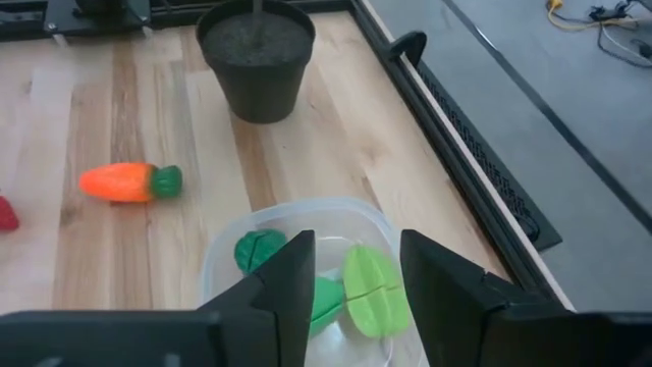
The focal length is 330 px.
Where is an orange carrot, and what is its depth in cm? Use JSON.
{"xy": [127, 182], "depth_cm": 30.3}
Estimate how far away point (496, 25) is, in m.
2.23
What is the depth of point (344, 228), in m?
0.33
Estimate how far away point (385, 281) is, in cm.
26.3
